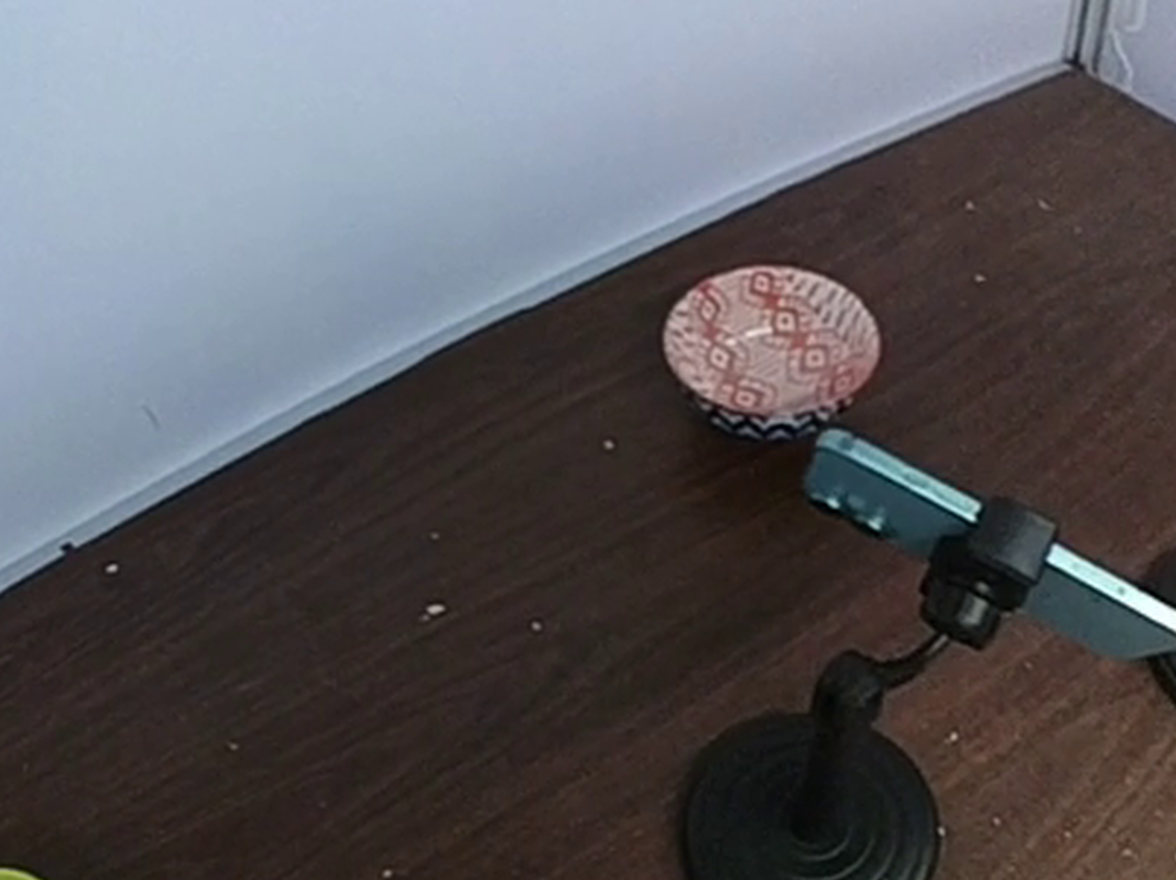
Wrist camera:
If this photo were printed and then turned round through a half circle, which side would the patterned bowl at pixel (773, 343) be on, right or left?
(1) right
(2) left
(2)
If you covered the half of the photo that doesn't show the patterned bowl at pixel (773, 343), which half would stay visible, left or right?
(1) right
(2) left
(1)
